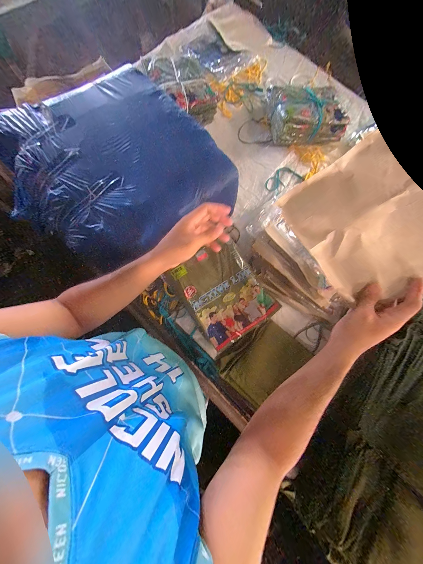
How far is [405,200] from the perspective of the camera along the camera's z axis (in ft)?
1.046

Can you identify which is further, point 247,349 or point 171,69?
point 171,69

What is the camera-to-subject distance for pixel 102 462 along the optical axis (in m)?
0.184

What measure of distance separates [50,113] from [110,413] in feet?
2.356

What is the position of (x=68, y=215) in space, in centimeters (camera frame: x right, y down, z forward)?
(-32.2, -14.9, 44.5)

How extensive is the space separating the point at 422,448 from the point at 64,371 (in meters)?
0.632

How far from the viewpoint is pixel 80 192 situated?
450mm

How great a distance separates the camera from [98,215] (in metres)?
0.438

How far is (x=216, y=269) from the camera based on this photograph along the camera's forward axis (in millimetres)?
567

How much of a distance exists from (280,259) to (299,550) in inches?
25.43

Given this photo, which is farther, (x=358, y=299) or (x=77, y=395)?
(x=358, y=299)

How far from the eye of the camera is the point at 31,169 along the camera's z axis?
1.541 feet

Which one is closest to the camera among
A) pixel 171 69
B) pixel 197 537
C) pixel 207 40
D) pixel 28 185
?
pixel 197 537

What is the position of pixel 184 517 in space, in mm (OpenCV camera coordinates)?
(-26, 230, 191)

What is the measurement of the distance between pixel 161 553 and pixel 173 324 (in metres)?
0.456

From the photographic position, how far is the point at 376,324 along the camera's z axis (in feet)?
1.079

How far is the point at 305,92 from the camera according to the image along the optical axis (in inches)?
28.40

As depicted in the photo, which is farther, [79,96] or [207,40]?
[207,40]

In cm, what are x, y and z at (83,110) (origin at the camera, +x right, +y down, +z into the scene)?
(-32.8, -43.7, 50.2)

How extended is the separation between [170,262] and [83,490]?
284 mm

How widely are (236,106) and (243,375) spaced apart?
1.029 meters

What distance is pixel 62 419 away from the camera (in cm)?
19.2

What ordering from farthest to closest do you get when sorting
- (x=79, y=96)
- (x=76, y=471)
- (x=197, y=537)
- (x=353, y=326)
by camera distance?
(x=79, y=96) > (x=353, y=326) > (x=197, y=537) > (x=76, y=471)
